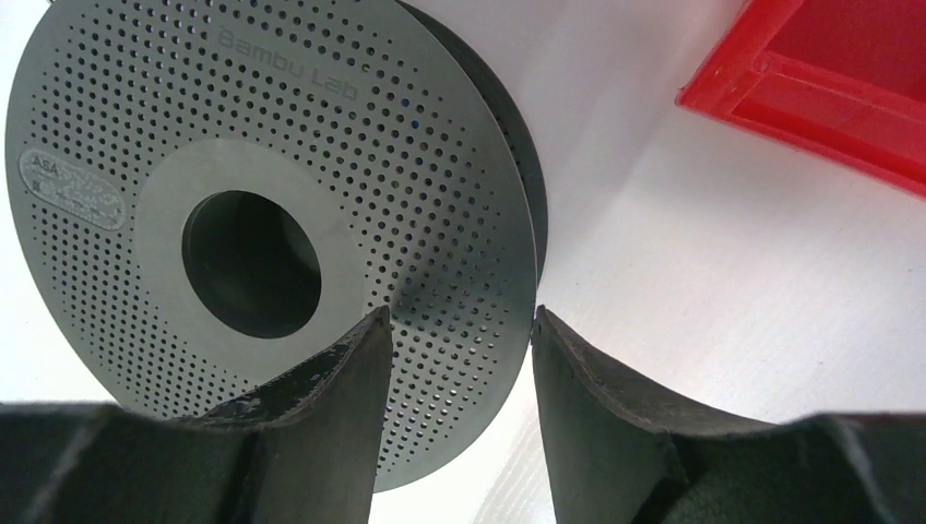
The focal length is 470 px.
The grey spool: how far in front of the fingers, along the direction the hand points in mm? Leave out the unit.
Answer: 45
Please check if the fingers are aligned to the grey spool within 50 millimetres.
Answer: nope
